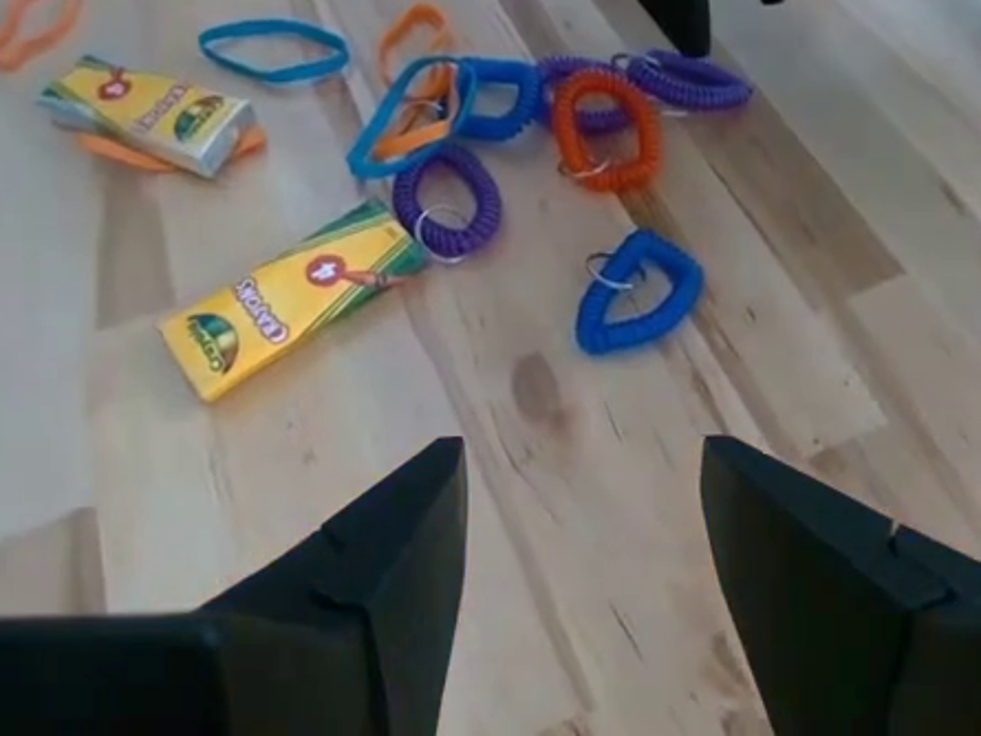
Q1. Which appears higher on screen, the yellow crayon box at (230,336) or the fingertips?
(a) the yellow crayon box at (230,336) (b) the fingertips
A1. a

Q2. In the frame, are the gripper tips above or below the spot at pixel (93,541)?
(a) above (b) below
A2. a

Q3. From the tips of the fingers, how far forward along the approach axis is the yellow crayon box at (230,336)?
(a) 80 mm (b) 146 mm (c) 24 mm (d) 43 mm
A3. b

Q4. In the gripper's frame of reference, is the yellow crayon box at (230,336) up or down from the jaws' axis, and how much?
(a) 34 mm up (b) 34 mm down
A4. b

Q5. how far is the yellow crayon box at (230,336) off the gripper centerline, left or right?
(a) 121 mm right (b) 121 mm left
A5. b

